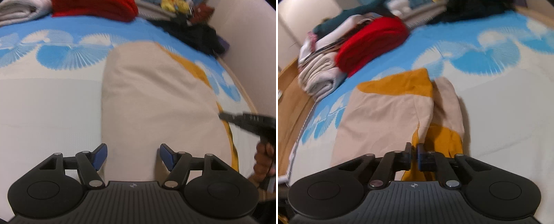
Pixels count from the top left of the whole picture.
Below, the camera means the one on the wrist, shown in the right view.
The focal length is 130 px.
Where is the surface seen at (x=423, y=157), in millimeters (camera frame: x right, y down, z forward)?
(7, 32, 98)

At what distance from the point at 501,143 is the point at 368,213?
8.62 inches

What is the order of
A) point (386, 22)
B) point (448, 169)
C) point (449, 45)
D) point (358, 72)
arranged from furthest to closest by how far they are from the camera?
point (358, 72)
point (386, 22)
point (449, 45)
point (448, 169)

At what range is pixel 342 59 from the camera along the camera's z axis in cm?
76.9

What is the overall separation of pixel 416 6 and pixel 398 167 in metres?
1.567

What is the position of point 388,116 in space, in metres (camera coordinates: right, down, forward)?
(-0.042, 0.000, 0.198)

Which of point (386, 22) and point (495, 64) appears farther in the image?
point (386, 22)

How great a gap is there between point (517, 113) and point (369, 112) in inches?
10.96

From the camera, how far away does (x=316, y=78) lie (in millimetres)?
858

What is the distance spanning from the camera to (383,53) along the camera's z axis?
2.682 feet

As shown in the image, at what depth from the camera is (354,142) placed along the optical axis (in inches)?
7.98

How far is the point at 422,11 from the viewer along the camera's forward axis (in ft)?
3.050

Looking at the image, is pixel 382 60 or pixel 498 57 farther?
pixel 382 60

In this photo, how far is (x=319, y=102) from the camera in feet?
3.483

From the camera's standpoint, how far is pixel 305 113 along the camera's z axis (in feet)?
3.310

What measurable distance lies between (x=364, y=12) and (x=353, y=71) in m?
0.507

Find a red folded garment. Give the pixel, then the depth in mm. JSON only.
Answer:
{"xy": [371, 42], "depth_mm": 720}

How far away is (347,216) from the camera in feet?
0.105
